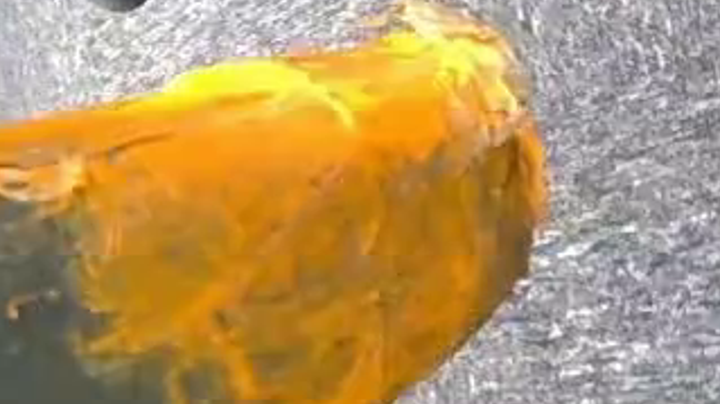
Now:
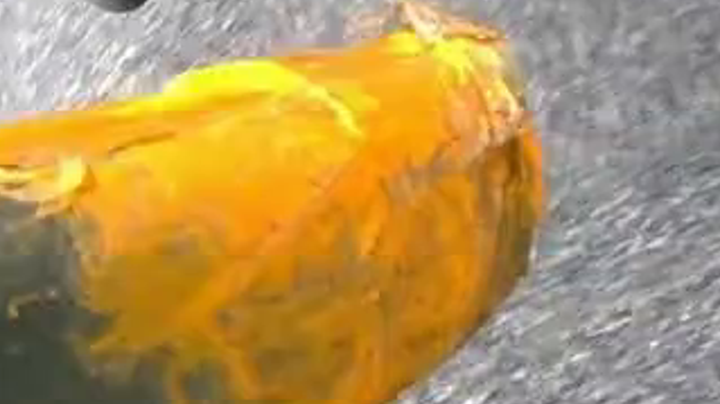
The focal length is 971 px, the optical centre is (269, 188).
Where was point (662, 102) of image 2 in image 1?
out of view
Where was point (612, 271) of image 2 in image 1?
out of view
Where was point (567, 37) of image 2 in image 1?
out of view
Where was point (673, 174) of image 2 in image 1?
out of view
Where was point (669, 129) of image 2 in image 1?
out of view
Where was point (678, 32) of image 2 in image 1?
out of view
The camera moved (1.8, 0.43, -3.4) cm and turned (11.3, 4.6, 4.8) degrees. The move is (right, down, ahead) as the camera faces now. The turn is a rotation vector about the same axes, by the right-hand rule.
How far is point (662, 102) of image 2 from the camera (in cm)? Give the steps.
Match in image 1: out of view, so can't triangulate
Depth by eye ≈ 58.7 cm
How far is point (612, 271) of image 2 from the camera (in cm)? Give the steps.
Match in image 1: out of view, so can't triangulate
Depth by eye ≈ 60.3 cm
